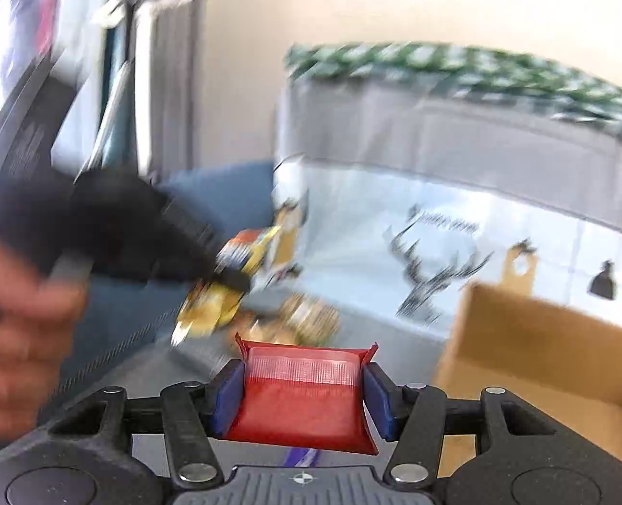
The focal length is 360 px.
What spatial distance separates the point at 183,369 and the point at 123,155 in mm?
682

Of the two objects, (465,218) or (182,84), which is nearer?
(465,218)

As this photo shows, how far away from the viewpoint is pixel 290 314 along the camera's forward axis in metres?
0.431

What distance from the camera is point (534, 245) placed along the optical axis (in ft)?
1.734

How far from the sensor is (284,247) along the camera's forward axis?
0.619 m

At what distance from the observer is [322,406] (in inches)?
4.70

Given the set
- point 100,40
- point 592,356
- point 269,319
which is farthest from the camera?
point 100,40

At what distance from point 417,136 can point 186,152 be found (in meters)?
0.709

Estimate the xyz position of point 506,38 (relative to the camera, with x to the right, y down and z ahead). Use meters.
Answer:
(0.441, -0.498, 0.622)

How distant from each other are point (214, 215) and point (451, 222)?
1.273 feet

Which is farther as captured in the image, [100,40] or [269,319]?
[100,40]

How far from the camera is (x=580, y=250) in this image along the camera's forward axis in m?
0.491

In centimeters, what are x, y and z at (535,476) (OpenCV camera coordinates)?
(4.1, 3.9, 4.5)

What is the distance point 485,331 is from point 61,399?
46.4cm

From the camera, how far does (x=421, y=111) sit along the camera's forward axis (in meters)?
0.603

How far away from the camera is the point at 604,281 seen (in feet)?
1.520

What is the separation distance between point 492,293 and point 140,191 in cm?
34.8

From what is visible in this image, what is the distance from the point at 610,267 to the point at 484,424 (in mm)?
615

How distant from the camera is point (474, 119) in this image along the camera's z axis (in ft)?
1.855

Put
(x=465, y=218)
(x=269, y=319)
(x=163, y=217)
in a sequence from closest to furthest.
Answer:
1. (x=163, y=217)
2. (x=269, y=319)
3. (x=465, y=218)

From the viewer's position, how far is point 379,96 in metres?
0.629

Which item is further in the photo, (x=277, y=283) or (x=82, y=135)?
(x=82, y=135)

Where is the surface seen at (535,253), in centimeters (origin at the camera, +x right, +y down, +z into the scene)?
(38.3, -0.6, 52.7)
